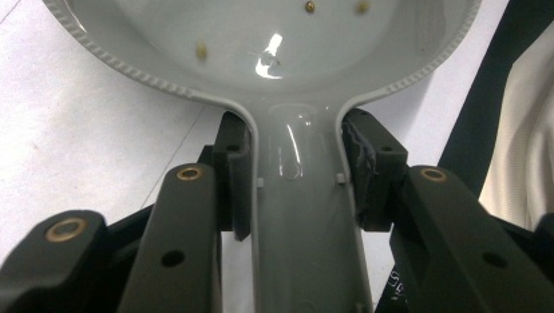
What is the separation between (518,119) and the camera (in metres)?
0.225

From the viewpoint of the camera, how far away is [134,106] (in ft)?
0.405

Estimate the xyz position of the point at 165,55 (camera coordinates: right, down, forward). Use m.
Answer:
(-0.045, -0.041, 0.117)

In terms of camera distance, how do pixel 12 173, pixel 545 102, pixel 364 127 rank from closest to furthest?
pixel 364 127 < pixel 12 173 < pixel 545 102

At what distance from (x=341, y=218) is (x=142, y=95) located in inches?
3.82

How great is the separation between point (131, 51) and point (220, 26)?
41 mm

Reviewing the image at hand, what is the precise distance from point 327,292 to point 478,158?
0.572 feet

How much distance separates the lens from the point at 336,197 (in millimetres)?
89

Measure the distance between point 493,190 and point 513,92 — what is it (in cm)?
8.6

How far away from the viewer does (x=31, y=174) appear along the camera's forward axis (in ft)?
0.373

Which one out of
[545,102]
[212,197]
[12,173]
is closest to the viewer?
[212,197]

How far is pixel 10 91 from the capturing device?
11.8cm

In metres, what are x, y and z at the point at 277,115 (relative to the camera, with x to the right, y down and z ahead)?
(0.000, -0.015, 0.104)

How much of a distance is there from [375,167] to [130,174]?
0.313 ft

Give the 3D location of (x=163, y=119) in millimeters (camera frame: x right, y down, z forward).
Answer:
(-48, -16, 124)

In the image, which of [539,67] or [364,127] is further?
[539,67]

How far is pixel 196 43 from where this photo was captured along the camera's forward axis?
12.2 centimetres

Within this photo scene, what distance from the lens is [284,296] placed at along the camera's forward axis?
0.254ft

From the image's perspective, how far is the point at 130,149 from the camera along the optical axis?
12.0 cm

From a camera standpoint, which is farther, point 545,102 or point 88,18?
point 545,102

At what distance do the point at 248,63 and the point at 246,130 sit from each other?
0.044m

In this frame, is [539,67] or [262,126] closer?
[262,126]

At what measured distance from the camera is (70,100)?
0.121 metres
